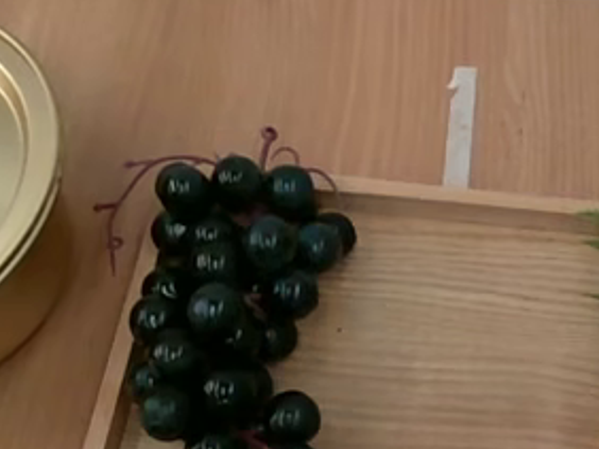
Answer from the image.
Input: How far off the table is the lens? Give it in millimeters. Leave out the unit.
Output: 325
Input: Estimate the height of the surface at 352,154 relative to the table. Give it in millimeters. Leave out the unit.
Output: 0
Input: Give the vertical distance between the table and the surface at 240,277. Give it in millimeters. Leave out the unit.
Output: 51
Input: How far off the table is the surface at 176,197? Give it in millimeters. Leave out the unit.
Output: 54
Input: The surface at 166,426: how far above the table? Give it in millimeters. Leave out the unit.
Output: 54
